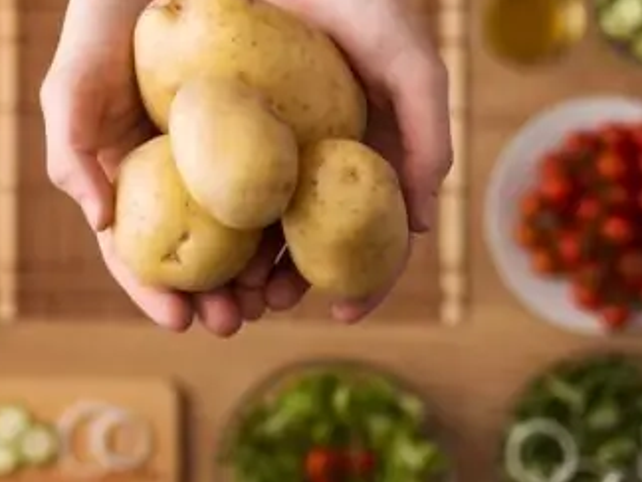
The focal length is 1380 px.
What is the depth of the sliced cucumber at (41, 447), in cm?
150.1
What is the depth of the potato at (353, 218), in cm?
70.2
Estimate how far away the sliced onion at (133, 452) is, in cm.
149.7
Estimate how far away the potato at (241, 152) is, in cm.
67.7
